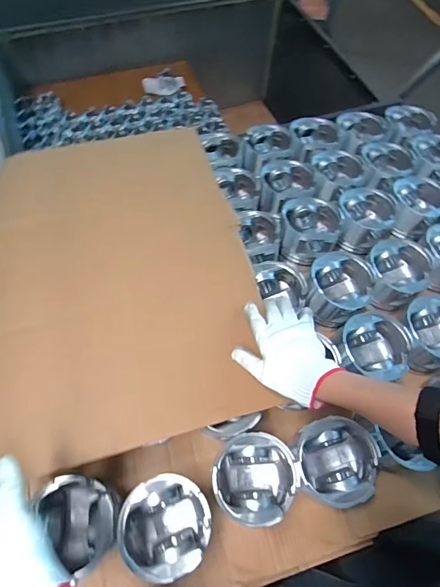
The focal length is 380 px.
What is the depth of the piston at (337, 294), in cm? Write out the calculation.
Edge pixels: (339, 251), (339, 327)
Actual size ~ 13.3 cm
Apparent size = 327 - 251 = 76 px
Depth = focal length * actual size / apparent size = 380 * 13.3 / 76 = 66.5 cm
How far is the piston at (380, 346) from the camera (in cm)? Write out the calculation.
Edge pixels: (376, 311), (376, 379)
Actual size ~ 10.8 cm
Apparent size = 379 - 311 = 68 px
Depth = focal length * actual size / apparent size = 380 * 10.8 / 68 = 60.4 cm
